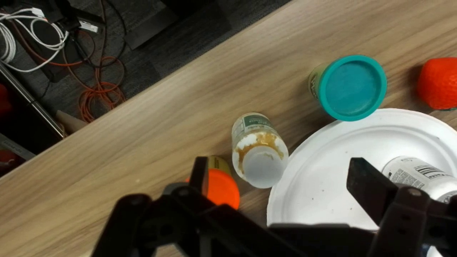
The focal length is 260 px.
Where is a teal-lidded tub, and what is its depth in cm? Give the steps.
Position in the image: (351, 89)
Opposite edges: (318, 100), (385, 75)
Span in the image = √((385 - 318)² + (100 - 75)²) = 72 px
Physical span ≈ 5.2 cm
Distance from the camera = focal length × physical span / span in the image = 260 × 5.2 / 72 = 18.8 cm
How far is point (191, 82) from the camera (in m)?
0.25
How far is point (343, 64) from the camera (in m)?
0.20
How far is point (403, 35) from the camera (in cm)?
24.2
